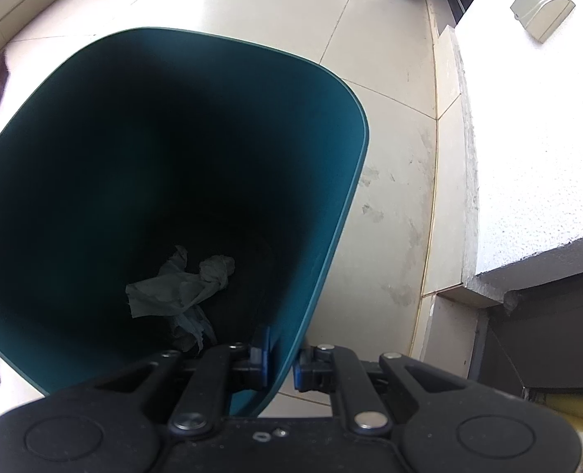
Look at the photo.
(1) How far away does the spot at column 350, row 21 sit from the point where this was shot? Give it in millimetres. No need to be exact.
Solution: The camera is 685 mm from the spot at column 350, row 21.
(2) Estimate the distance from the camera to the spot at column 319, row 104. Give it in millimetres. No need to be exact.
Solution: Roughly 163 mm from the viewpoint.
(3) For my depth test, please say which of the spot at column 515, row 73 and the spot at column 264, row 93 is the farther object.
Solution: It would be the spot at column 515, row 73.
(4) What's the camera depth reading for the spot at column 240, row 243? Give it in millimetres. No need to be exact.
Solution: About 390 mm from the camera.
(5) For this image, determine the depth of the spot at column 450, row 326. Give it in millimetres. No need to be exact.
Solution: Its depth is about 396 mm.
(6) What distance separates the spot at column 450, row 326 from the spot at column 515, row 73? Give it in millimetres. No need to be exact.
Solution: Around 416 mm, point to point.
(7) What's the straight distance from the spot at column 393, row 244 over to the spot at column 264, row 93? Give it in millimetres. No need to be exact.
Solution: The distance is about 355 mm.
